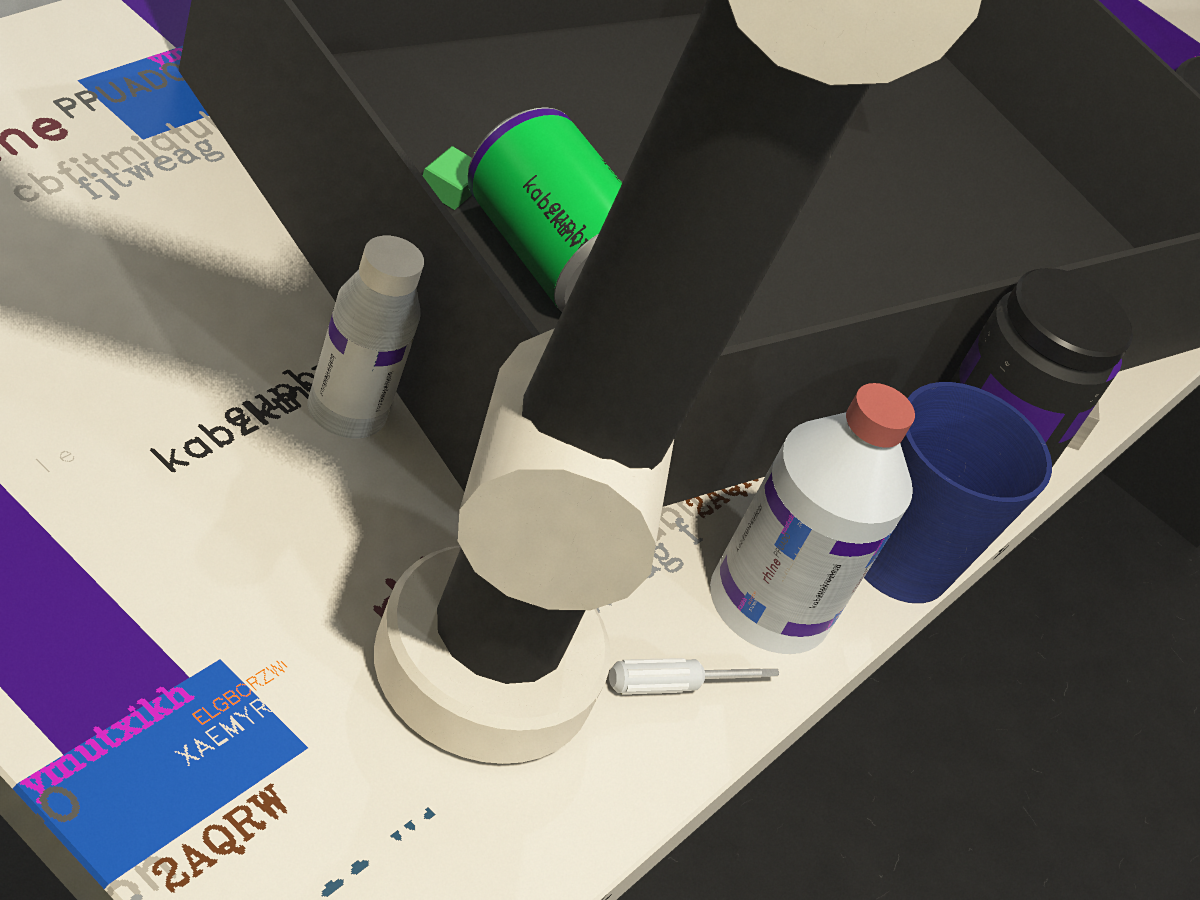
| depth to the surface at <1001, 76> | 55.9 in |
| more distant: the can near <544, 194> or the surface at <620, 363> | the can near <544, 194> |
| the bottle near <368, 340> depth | 37.5 in |
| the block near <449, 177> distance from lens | 45.0 in |
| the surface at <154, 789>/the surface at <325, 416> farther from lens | the surface at <325, 416> |
